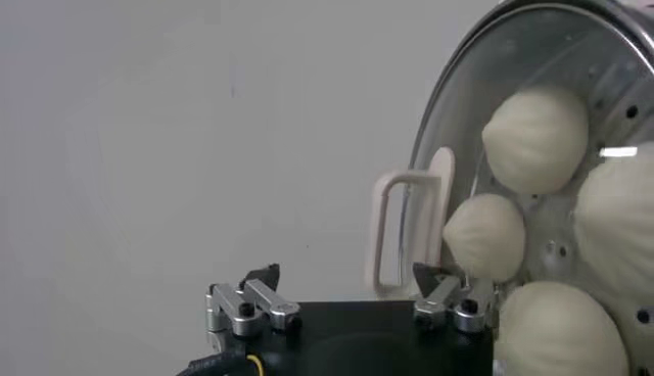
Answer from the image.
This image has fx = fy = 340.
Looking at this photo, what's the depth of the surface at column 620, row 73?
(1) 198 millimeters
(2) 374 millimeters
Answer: 1
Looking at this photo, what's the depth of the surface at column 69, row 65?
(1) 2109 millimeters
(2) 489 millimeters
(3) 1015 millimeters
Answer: 2
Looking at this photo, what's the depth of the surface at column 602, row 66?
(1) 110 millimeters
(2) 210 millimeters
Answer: 2
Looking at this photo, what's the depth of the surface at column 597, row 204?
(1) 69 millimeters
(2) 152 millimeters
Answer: 2
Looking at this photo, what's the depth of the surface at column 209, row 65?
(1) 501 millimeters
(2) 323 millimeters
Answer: 1
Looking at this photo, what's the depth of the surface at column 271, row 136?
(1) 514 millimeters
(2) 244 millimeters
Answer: 1
